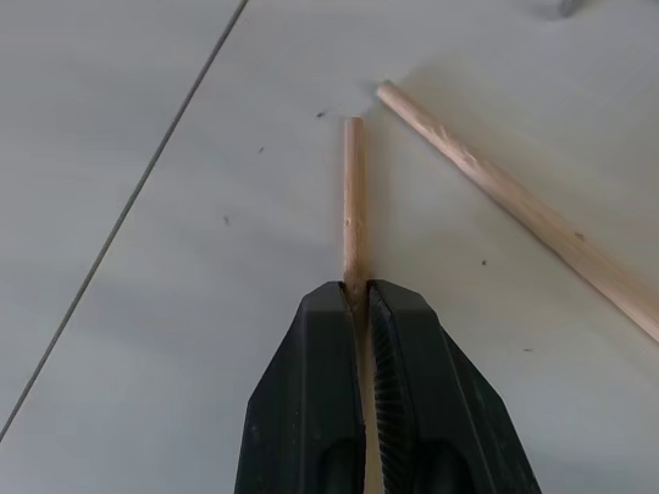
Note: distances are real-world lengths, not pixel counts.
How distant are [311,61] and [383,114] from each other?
0.023 m

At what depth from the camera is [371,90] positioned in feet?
0.377

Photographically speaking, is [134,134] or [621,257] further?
[134,134]

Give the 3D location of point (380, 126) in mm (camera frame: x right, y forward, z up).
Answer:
(12, 113, 28)

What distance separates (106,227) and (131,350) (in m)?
0.032

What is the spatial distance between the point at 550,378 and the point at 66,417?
11.1 centimetres

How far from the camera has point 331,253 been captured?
10.9 centimetres

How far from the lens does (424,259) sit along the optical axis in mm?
105

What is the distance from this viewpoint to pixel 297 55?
0.120 meters

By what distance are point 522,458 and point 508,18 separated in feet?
0.315

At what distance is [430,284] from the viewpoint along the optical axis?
10.3 centimetres

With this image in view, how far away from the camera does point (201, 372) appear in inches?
4.28

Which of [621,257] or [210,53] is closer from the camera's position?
[621,257]

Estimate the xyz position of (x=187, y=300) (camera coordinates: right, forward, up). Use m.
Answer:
(-0.034, 0.113, -0.013)

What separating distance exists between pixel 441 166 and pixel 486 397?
5.6 centimetres

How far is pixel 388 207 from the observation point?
109 millimetres

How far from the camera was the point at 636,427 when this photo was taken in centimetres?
9.4

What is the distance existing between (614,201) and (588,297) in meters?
0.020

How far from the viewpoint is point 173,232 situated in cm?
11.8

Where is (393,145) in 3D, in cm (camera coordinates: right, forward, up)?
(1.4, 11.2, 2.3)

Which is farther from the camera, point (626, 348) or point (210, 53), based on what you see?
point (210, 53)
